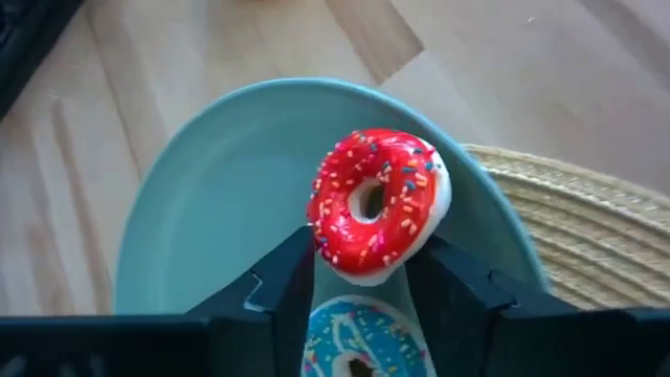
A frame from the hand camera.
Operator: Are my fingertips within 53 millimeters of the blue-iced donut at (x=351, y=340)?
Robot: yes
